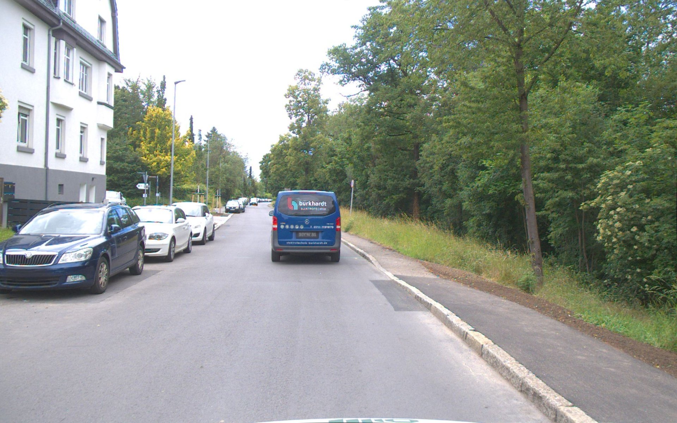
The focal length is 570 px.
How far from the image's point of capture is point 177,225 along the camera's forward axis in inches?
611

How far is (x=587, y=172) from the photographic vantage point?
20.4 meters

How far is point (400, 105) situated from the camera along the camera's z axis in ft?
160

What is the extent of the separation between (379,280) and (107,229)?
5.34m

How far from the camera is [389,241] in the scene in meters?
22.4

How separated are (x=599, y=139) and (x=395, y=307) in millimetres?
15438

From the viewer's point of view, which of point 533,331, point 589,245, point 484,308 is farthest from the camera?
point 589,245

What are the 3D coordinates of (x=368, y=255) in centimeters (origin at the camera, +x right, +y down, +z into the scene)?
(70, 130, 1639)

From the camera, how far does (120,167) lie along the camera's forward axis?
49377mm

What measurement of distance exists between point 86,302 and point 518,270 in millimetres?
11355

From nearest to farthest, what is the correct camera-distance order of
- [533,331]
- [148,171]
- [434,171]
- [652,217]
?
[533,331] < [652,217] < [434,171] < [148,171]

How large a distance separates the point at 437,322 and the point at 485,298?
6.30ft

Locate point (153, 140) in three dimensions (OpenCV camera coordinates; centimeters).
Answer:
(-1812, -611, 5402)

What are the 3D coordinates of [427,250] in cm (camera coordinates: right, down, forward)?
(271, 132, 1846)

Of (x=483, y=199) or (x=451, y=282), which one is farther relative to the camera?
(x=483, y=199)

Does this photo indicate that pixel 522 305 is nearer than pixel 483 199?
Yes

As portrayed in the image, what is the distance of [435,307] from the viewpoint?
27.9 ft

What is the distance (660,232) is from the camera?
52.0 feet

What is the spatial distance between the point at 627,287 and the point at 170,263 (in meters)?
15.6

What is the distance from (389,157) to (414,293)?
39988 mm

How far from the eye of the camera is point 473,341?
21.5ft

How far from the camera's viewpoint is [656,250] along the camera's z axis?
676 inches

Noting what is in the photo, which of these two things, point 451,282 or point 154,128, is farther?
point 154,128
